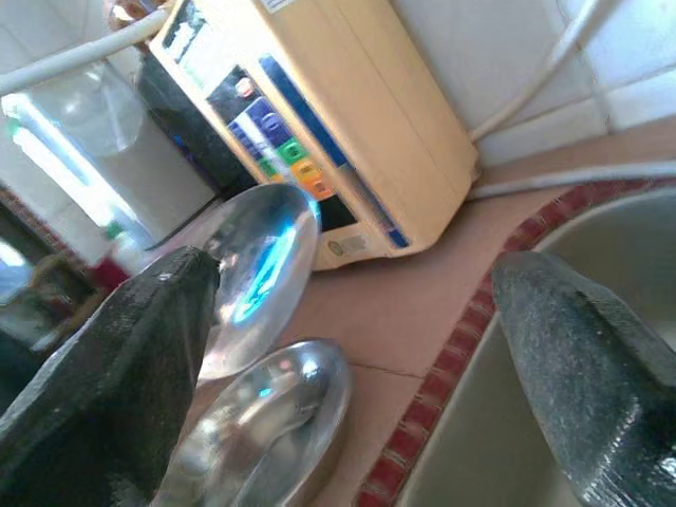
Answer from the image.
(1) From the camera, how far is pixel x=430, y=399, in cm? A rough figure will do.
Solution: Roughly 26 centimetres.
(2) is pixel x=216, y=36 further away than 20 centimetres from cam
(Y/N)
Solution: Y
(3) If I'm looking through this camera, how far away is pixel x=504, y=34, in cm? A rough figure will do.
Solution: That's 36 centimetres.
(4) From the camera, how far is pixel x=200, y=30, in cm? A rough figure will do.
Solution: I'd say 33 centimetres.
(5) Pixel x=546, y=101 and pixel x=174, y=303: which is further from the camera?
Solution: Pixel x=546, y=101 sits farther back.
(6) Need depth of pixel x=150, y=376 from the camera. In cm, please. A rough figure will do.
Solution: It's about 7 centimetres away.
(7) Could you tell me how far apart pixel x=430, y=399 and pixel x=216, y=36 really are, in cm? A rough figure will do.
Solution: About 31 centimetres.
